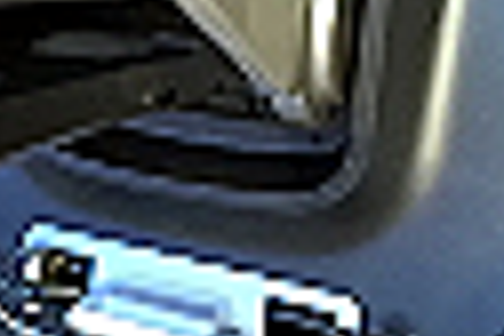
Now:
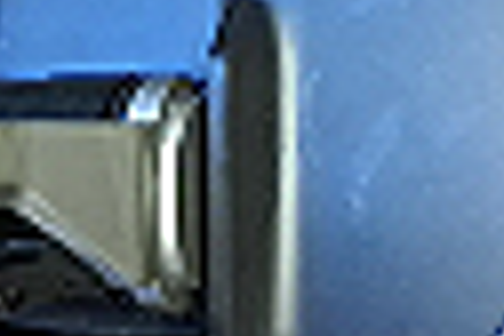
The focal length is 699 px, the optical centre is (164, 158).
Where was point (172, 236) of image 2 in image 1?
[324, 44]
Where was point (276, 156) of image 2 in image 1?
out of view
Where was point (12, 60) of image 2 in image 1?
out of view
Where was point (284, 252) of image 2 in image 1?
[440, 72]
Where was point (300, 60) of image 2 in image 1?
out of view
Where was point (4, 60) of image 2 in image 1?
out of view
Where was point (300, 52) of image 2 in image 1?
out of view
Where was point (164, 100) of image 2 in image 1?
out of view
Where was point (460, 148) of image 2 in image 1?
out of view
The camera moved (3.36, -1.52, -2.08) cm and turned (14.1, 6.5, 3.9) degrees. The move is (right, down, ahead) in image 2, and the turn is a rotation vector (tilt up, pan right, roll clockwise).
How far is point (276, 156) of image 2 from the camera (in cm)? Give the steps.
In image 1: out of view, so can't triangulate
Depth by eye ~ 40.6 cm
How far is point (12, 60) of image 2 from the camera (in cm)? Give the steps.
In image 1: out of view, so can't triangulate
Depth by eye ~ 50.0 cm
